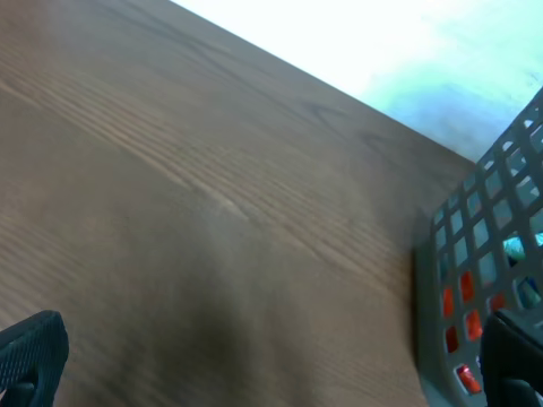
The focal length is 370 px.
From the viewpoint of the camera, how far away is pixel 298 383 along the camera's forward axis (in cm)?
25.6

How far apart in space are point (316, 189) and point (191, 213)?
0.15 metres

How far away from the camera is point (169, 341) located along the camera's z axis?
237 mm

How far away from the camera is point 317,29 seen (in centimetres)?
54.7

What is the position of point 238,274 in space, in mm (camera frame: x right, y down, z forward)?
(-27, 57, 294)

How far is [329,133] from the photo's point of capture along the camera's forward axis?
19.40 inches

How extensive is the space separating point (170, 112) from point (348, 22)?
0.995 feet

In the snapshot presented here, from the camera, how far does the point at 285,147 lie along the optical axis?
17.10 inches

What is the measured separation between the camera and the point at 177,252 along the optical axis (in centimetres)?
28.4

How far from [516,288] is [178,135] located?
30.7cm

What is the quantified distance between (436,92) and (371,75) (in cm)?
9.6

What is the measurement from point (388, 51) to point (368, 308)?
38.5 cm

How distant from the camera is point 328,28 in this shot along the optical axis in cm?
54.2

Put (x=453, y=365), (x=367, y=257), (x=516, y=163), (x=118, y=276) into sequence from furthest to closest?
(x=367, y=257) → (x=516, y=163) → (x=118, y=276) → (x=453, y=365)

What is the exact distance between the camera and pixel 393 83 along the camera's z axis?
0.57 m

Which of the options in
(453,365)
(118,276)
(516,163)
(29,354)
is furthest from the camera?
(516,163)

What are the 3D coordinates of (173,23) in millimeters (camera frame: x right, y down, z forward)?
(-145, -266, 530)

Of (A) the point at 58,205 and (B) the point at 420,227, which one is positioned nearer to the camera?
(A) the point at 58,205

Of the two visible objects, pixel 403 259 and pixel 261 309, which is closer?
pixel 261 309

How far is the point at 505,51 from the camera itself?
1.645 ft

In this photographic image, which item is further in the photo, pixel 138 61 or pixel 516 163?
pixel 138 61

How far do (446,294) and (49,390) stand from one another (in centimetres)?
29.2

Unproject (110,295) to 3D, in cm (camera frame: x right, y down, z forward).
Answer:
(-11.0, 6.3, 24.1)
